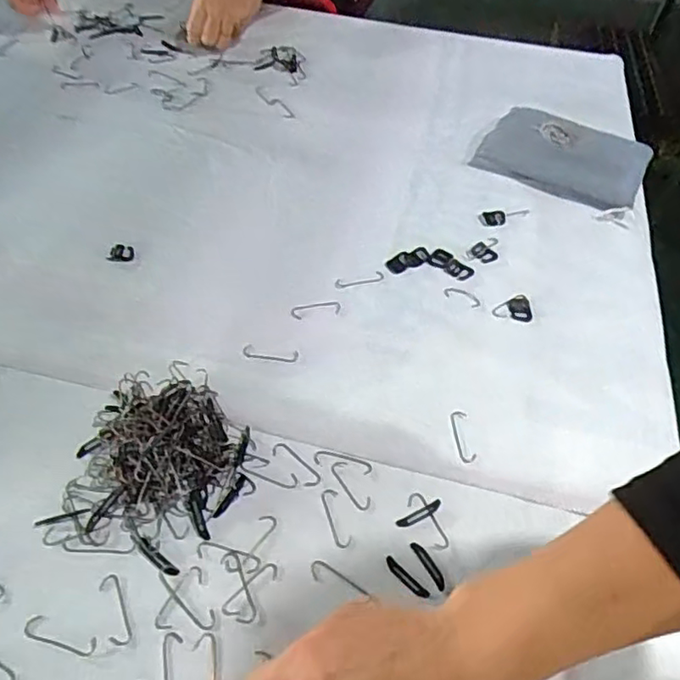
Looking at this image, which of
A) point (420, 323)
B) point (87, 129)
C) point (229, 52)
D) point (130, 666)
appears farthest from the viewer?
point (229, 52)

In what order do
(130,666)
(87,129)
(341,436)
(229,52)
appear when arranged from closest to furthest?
(130,666), (341,436), (87,129), (229,52)

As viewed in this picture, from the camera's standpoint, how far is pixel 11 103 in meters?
0.675

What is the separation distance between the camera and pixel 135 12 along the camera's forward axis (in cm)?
86.2

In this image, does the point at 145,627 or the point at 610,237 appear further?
the point at 610,237

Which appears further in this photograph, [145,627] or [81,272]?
[81,272]

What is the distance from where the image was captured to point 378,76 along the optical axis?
80.3cm

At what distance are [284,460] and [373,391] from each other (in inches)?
3.56

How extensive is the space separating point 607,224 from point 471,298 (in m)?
0.184

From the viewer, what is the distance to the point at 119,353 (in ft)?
1.609

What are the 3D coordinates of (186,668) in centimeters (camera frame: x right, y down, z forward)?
(-8.7, 18.7, 34.9)

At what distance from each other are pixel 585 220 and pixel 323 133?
0.995ft

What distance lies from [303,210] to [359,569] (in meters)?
0.356

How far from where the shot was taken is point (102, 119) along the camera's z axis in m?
0.683

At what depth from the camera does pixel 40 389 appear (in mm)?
465

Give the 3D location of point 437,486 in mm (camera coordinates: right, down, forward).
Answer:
(68, 103, 431)

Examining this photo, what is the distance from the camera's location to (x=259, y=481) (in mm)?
426

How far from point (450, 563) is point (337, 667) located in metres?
0.145

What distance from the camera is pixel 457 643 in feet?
0.850

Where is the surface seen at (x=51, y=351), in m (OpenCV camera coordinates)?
(-0.229, 0.009, 0.488)

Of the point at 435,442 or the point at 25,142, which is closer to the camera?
the point at 435,442

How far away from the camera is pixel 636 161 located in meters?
0.647

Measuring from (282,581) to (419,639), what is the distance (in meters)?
0.137
